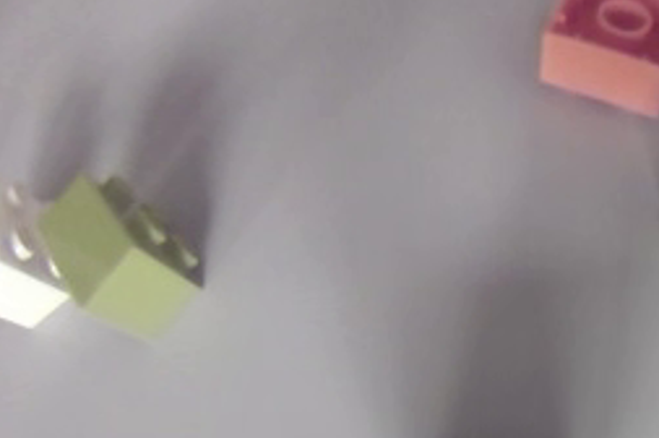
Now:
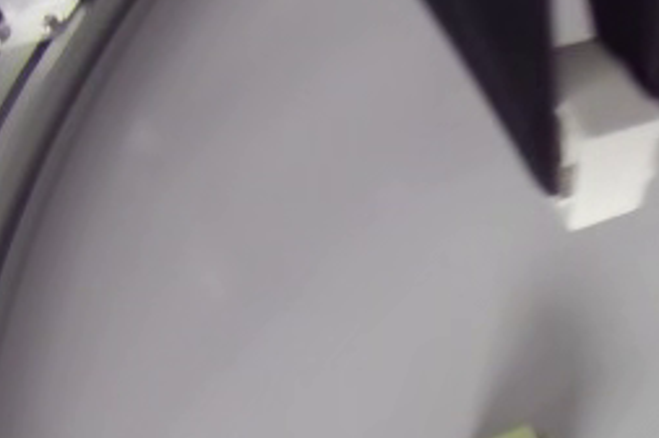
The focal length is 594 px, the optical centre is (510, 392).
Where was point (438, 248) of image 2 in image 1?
[68, 100]
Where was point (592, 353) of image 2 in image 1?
[213, 95]
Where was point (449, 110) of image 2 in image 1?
out of view
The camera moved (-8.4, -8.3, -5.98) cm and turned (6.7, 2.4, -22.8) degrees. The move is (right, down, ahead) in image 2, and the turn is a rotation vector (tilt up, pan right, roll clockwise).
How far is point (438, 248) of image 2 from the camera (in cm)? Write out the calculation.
Match in image 1: (68, 100)
Lens distortion: too large to triangulate
Depth by eye ≈ 21.0 cm
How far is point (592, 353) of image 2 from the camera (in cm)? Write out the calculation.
Match in image 1: (213, 95)
Lens distortion: too large to triangulate
Depth by eye ≈ 20.8 cm
